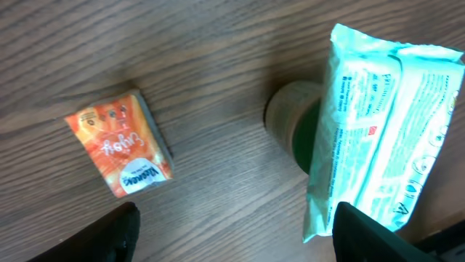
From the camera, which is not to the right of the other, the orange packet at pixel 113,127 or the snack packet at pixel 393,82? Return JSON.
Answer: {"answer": "the orange packet"}
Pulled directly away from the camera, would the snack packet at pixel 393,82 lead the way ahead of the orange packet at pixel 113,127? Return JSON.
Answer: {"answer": "no"}
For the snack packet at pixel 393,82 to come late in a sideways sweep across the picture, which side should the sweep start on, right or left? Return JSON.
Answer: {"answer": "left"}
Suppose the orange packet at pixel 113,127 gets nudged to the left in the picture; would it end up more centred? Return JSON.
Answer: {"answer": "no"}
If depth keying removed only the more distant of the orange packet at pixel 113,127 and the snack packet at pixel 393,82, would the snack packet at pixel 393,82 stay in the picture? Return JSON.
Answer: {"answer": "yes"}
